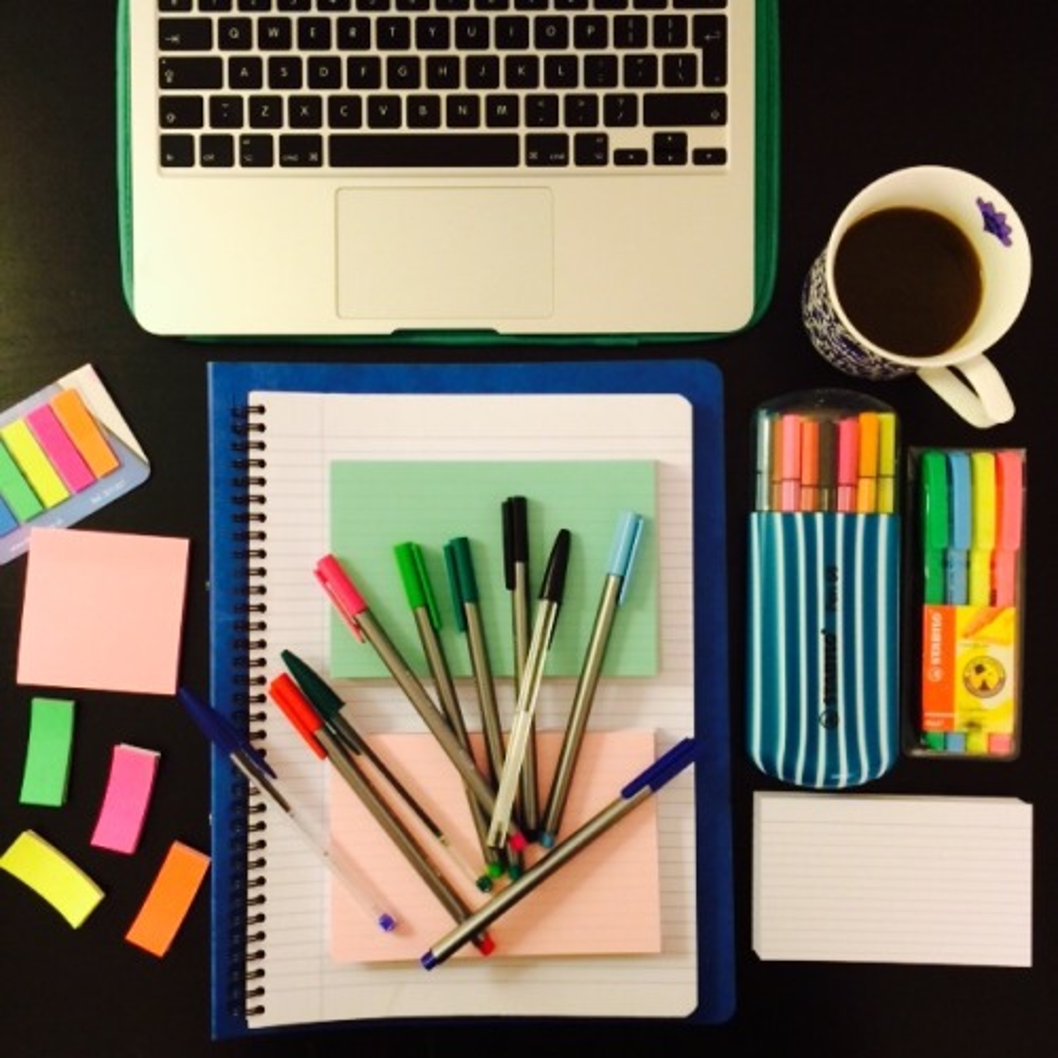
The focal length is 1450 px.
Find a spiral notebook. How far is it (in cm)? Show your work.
Location: (299, 616)
Endpoints: (451, 369), (464, 1016)
Span in pixels = sqrt((464 - 451)**2 + (1016 - 369)**2) = 647 px
True span ~ 30.6 cm
Distance from the camera = focal length * true span / span in pixels = 1450 * 30.6 / 647 = 68.6 cm
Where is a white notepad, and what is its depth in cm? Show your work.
Location: (388, 709)
Endpoints: (458, 398), (477, 1014)
Span in pixels = sqrt((477 - 458)**2 + (1014 - 398)**2) = 616 px
True span ~ 29.1 cm
Distance from the camera = focal length * true span / span in pixels = 1450 * 29.1 / 616 = 68.5 cm
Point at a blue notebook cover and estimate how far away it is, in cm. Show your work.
Location: (240, 614)
Endpoints: (214, 817), (722, 424)
Span in pixels = sqrt((722 - 214)**2 + (817 - 424)**2) = 642 px
True span ~ 30.4 cm
Distance from the camera = focal length * true span / span in pixels = 1450 * 30.4 / 642 = 68.7 cm
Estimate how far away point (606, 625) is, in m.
0.672
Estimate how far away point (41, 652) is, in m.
0.683
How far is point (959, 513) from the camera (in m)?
0.672
